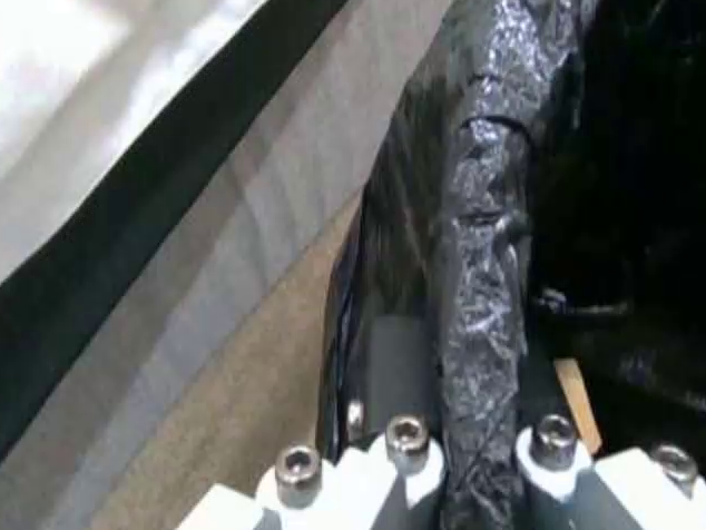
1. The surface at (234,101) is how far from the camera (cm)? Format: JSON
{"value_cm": 35}
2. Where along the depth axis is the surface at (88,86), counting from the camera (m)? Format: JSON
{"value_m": 0.22}
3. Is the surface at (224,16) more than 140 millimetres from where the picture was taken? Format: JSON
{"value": true}
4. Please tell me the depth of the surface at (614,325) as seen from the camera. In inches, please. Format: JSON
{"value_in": 9}
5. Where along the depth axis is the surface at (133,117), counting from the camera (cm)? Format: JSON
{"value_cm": 25}
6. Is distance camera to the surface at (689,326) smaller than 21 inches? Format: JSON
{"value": true}
